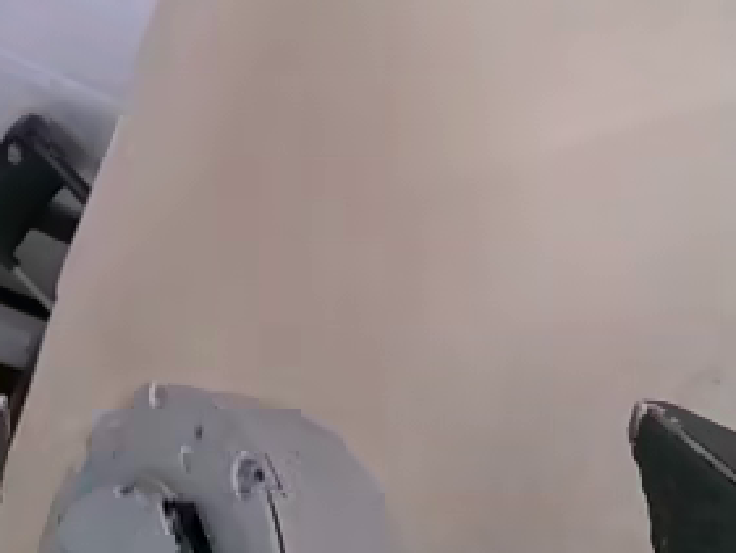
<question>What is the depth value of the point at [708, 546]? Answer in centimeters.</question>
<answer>9.5 cm</answer>
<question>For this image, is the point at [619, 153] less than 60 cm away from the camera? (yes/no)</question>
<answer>yes</answer>
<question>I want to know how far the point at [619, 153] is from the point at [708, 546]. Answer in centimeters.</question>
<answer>19.9 cm</answer>
